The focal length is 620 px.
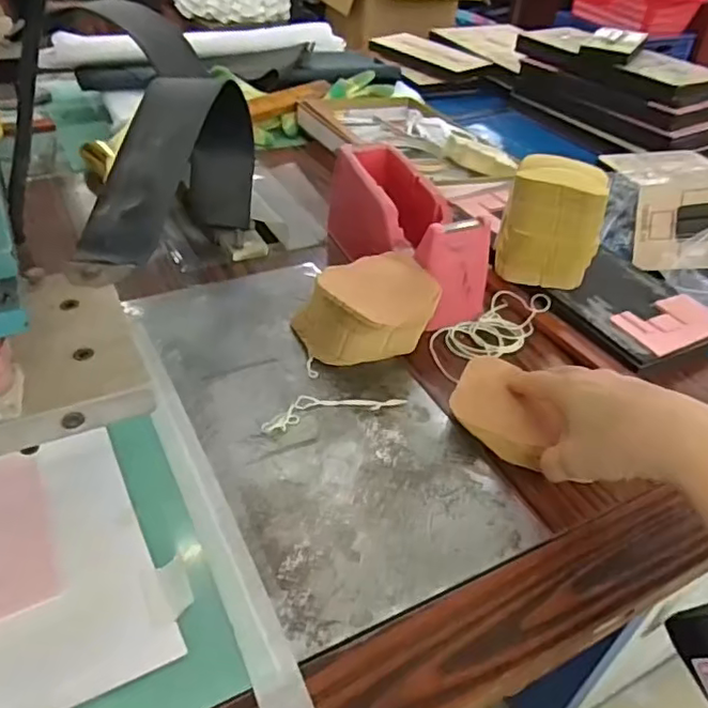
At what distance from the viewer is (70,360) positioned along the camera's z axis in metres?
0.33

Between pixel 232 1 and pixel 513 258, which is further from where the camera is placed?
pixel 232 1

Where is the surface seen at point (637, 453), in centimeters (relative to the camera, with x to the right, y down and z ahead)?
(15.1, 5.3, 33.0)

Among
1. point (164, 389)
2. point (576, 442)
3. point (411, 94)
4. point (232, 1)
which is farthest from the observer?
point (232, 1)

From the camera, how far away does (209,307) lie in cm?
55.7

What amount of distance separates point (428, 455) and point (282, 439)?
0.336 feet

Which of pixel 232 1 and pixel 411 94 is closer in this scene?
pixel 411 94

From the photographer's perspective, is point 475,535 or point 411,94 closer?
point 475,535

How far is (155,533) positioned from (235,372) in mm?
150

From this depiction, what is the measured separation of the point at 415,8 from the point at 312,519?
2.00 m

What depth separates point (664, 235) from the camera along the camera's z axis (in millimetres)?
617

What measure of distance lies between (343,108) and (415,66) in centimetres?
26.5

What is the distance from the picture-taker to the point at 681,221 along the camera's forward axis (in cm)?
61.7

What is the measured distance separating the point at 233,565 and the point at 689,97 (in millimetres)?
801

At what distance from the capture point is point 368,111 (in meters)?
0.88

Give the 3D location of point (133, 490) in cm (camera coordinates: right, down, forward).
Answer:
(-13.9, 8.6, 39.2)

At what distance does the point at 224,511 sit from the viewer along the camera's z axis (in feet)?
1.27

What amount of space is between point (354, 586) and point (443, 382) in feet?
0.64

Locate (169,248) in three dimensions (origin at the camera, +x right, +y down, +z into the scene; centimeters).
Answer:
(-18.7, -10.7, 63.0)

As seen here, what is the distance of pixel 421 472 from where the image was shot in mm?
422

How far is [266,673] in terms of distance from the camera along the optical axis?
314 mm

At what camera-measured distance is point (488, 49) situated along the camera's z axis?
1.09m

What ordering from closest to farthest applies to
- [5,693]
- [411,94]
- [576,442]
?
[5,693] → [576,442] → [411,94]
